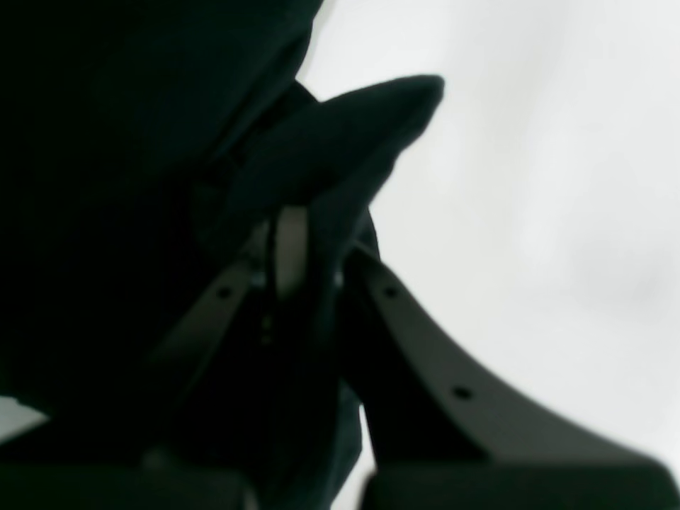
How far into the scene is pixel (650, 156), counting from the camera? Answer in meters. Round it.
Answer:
0.22
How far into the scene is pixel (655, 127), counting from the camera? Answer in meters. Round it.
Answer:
0.22
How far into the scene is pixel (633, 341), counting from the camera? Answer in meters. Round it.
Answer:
0.22
